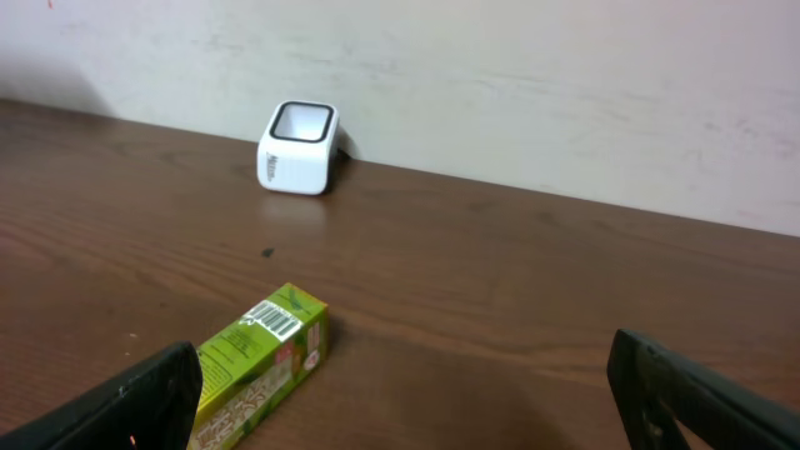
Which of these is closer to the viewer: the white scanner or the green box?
green box
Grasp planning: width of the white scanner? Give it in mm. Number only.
88
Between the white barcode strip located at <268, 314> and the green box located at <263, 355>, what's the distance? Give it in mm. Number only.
32
